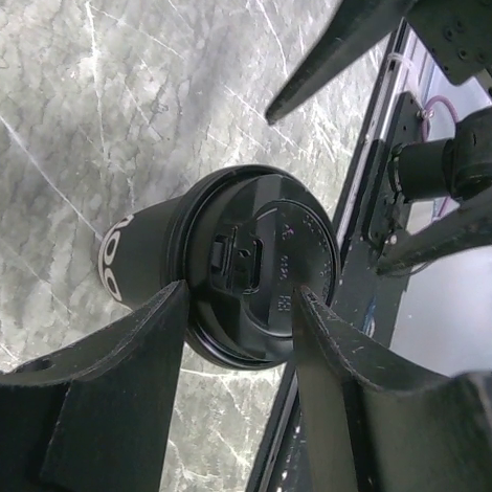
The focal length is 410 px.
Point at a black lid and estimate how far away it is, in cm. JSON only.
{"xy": [262, 241], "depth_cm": 16.4}
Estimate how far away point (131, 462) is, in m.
0.09
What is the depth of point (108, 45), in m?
0.25
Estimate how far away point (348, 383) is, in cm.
6.5
